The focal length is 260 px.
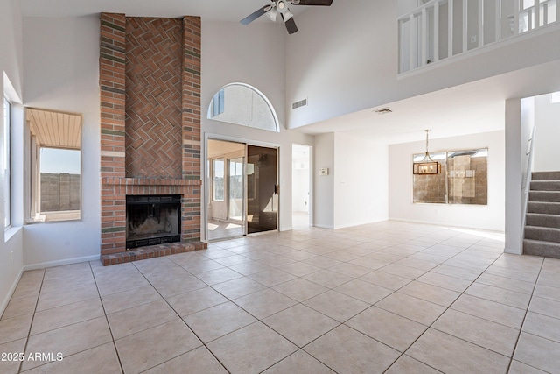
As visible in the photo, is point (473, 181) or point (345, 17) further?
point (473, 181)

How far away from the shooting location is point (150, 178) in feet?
13.6

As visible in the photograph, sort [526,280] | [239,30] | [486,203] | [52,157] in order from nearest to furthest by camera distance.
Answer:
[526,280] < [52,157] < [239,30] < [486,203]

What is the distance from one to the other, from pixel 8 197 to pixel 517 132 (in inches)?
293

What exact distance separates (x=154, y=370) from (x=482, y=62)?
15.5ft

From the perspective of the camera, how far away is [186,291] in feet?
8.89

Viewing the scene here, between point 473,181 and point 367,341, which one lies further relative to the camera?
point 473,181

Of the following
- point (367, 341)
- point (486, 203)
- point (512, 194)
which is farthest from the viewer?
point (486, 203)

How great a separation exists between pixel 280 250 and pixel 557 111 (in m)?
7.84

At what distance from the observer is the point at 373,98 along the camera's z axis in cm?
447

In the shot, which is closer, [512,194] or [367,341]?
[367,341]

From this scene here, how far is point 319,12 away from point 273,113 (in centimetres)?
232

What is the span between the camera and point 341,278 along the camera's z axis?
305 centimetres

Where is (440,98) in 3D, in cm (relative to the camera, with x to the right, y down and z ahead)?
(253, -139, 402)

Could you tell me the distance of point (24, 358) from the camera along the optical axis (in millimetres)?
1658

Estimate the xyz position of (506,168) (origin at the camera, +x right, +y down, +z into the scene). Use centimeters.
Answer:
(387, -31, 436)

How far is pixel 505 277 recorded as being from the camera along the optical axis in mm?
3129

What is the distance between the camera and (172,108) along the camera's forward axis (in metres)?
4.51

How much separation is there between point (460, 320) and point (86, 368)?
2.74 m

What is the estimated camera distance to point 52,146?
3.56 m

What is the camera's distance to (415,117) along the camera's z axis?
16.9ft

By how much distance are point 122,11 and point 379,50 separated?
4161 millimetres

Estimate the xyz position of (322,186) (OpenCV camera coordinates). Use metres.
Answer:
(1.14, -0.02, 6.86)
